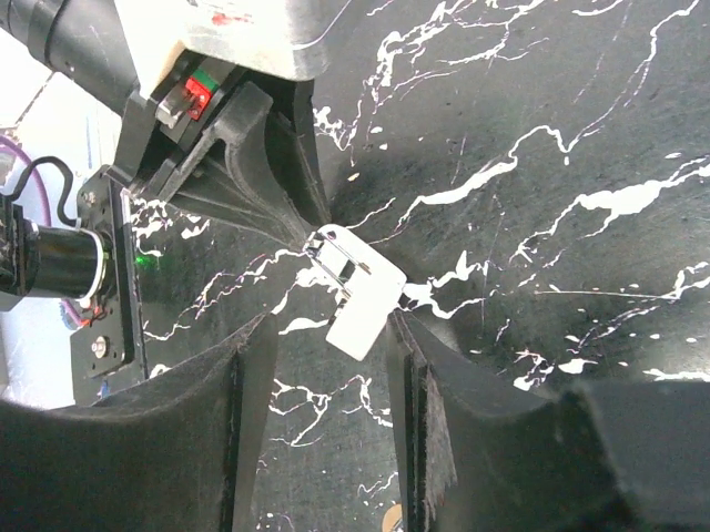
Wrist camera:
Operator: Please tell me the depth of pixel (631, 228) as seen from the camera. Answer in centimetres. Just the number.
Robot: 16.7
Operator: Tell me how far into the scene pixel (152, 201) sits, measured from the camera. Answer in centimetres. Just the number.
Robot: 37.5
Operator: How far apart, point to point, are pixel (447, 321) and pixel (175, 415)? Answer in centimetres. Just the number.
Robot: 15.8
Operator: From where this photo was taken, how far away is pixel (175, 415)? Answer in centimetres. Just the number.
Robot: 6.4
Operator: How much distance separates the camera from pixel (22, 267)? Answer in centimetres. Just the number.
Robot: 33.8
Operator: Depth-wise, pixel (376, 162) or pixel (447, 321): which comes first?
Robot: pixel (447, 321)
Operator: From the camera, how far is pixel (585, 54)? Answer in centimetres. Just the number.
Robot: 18.3
